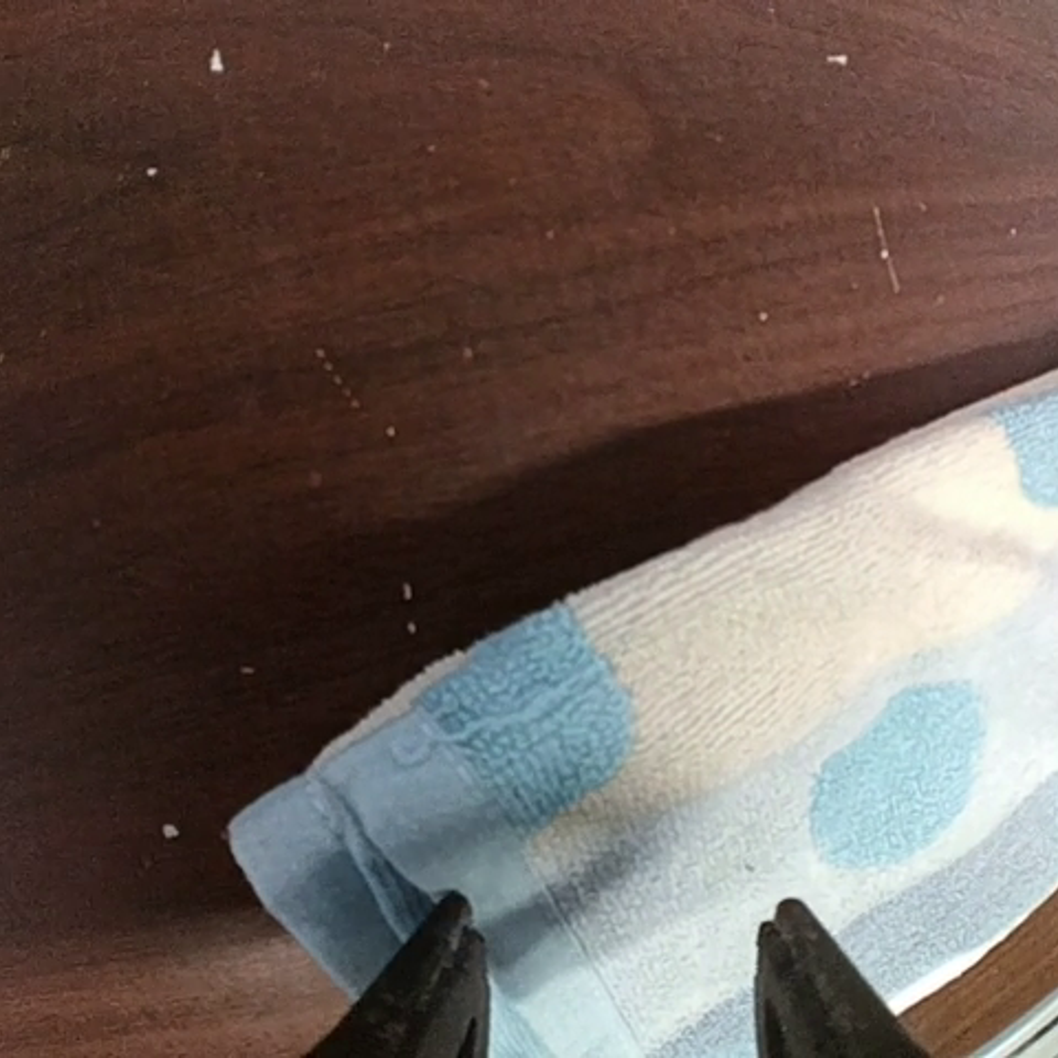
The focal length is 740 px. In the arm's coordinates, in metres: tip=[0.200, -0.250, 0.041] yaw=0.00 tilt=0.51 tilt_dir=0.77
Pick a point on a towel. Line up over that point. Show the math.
Towel: at (887, 704)
Spot straight below the gripper: (594, 898)
Error right in the image ~ 0.055 m
Error up in the image ~ 0.024 m
Image right, in the arm's axes = (cos(yaw), sin(yaw)) = (cos(0.00), sin(0.00)) = (1.000, 0.000)
Image up, in the arm's axes = (-sin(yaw), cos(yaw)) = (0.000, 1.000)
Move = error right * image right + error up * image up = 0.055 * (1.000, 0.000) + 0.024 * (0.000, 1.000) = (0.055, 0.024) m
New position = tip + move = (0.200, -0.250) + (0.055, 0.024) = (0.255, -0.226) m
Distance to move = sqrt(0.055**2 + 0.024**2) = 0.060 m
Already lined up (within 0.02 m)? 0.060 >= 0.02, so no
